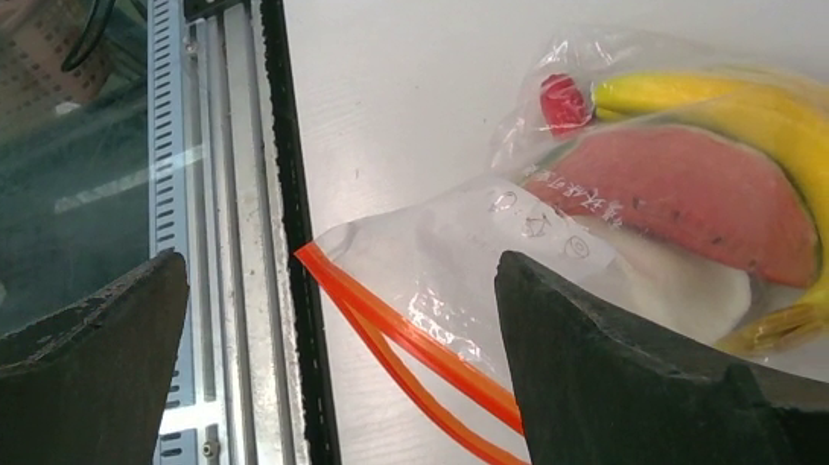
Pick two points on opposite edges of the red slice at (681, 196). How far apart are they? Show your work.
Actual span ≈ 5.8 cm
Opposite edges: (667, 240), (703, 130)
Span in the image = √((703 - 667)² + (240 - 130)²) = 116 px
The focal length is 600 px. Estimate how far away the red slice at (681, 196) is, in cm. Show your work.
Distance from the camera = focal length · actual span / span in the image = 600 · 5.8 / 116 = 30.0 cm
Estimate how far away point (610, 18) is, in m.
0.398
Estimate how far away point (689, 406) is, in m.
0.067
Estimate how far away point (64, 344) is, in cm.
8.9
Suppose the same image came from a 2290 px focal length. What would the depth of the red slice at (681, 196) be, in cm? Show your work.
Distance from the camera = focal length · actual span / span in the image = 2290 · 5.8 / 116 = 114.5 cm
